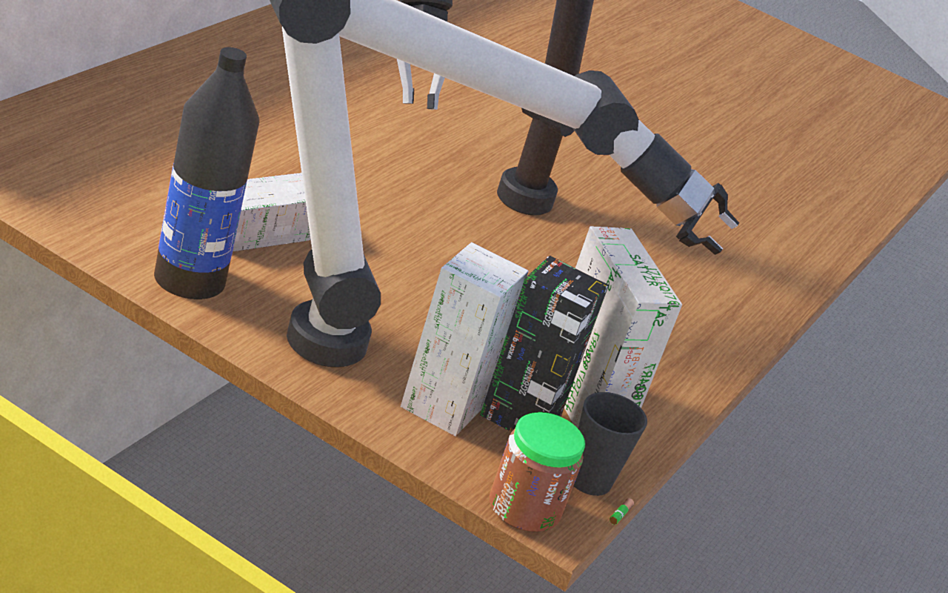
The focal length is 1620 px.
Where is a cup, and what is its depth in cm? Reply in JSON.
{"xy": [607, 439], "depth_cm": 178.8}
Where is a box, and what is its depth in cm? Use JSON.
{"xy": [463, 337], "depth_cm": 180.5}
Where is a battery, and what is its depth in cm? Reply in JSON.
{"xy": [621, 511], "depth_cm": 181.7}
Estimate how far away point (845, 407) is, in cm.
378.0
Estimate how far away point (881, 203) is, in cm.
267.2
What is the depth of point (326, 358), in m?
1.903
